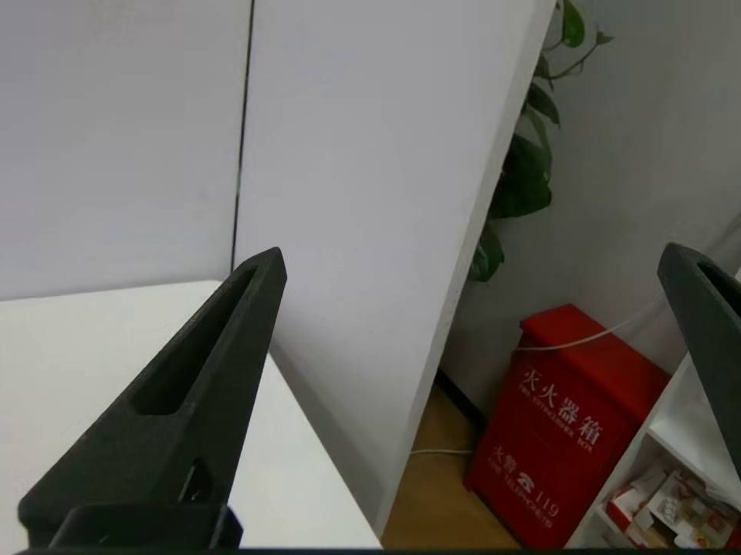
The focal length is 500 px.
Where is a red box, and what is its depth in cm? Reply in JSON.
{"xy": [580, 391], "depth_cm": 109.6}
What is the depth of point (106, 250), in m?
0.684
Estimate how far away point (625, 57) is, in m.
1.079
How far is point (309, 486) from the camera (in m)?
0.520
